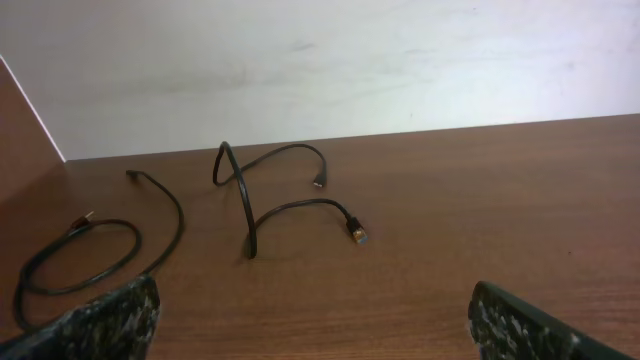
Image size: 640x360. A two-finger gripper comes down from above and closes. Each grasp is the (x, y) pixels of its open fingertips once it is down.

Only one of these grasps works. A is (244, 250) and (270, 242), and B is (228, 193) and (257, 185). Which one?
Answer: B

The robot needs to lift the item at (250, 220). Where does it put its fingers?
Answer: [[229, 189], [253, 183]]

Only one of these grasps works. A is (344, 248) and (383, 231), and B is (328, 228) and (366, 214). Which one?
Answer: B

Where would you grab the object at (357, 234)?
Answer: [[336, 225], [360, 217]]

